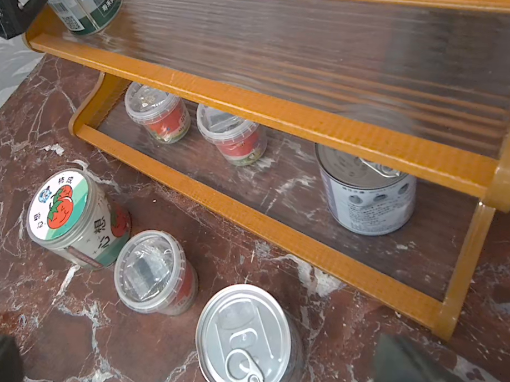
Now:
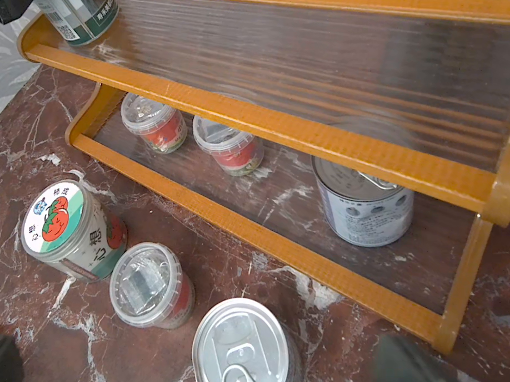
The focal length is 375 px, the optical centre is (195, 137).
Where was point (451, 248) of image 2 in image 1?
[452, 237]
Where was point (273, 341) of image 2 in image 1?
[275, 326]
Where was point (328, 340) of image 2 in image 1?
[329, 327]
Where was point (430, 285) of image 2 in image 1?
[431, 272]
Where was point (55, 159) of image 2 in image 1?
[58, 150]
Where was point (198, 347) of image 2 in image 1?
[201, 332]
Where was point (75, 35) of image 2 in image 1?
[80, 25]
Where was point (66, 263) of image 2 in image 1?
[71, 251]
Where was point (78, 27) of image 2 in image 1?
[83, 18]
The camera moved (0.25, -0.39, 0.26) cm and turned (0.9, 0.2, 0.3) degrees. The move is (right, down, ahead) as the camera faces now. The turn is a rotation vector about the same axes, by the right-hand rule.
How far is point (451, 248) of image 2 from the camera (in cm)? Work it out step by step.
Same point in image 1: (452, 237)
Lens distortion: small, but non-square pixels can throw off triangulation
Depth ≈ 31.6 cm
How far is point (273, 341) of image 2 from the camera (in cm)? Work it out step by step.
Same point in image 1: (275, 326)
Lens distortion: small, but non-square pixels can throw off triangulation
Depth ≈ 27.8 cm
